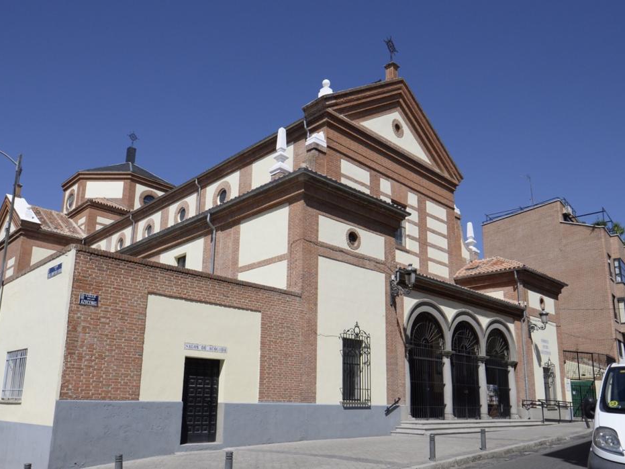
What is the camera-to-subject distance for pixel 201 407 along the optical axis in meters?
13.6

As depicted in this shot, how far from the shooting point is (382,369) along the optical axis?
704 inches

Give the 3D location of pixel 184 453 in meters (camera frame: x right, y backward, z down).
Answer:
(-2.74, -12.45, 4.69)

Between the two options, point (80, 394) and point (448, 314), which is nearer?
point (80, 394)

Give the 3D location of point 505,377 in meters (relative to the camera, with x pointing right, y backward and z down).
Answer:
(7.86, -24.53, 5.83)

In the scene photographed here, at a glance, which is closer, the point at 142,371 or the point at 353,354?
the point at 142,371

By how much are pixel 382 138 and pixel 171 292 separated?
1324cm

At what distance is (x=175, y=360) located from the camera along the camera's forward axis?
12931mm

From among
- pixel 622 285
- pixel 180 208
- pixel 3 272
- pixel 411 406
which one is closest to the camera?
pixel 3 272

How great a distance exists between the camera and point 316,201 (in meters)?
17.0

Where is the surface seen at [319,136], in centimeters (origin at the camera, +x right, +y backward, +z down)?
(23, -2098, -348)

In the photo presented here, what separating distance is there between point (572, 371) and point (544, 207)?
47.4 ft

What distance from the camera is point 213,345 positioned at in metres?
13.7

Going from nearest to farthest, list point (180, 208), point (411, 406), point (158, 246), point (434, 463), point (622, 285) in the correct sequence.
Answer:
point (434, 463) → point (411, 406) → point (158, 246) → point (180, 208) → point (622, 285)

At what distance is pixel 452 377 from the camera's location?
21.1 metres

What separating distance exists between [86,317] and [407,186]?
1595 cm

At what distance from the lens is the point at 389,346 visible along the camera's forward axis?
18329mm

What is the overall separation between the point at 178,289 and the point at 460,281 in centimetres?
1707

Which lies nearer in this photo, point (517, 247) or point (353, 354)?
point (353, 354)

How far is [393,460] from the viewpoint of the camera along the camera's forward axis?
448 inches

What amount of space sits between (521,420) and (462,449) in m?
11.1

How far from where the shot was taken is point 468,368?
22.3 m

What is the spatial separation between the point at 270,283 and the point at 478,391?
10.3 metres
